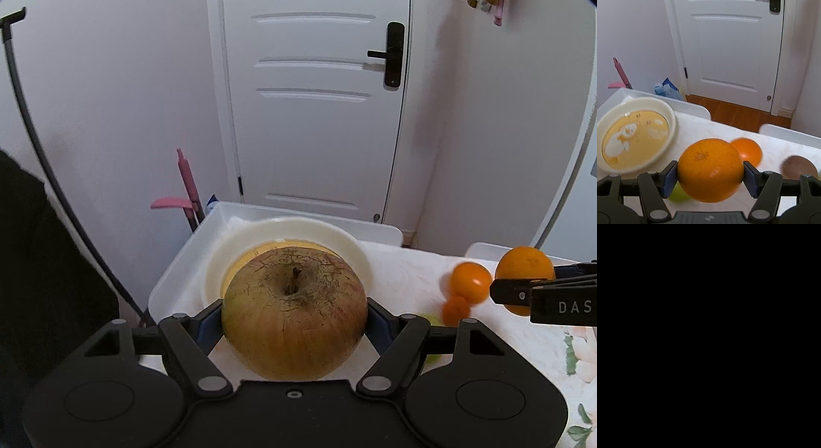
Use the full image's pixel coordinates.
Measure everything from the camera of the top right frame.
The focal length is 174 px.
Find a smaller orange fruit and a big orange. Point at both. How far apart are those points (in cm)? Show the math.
Smaller orange fruit: pixel (749, 151), depth ≈ 25.7 cm
Big orange: pixel (710, 170), depth ≈ 11.3 cm
Difference across the image ≈ 6.3 cm
Depth difference = 25.7 − 11.3 = 14.4 cm
Total distance = √(difference across the image² + depth difference²) = √(6.3² + 14.4²) = 15.7 cm
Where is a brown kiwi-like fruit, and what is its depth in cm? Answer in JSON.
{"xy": [798, 166], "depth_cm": 24.1}
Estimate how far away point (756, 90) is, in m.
1.293
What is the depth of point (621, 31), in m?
0.803
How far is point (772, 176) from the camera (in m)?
0.091
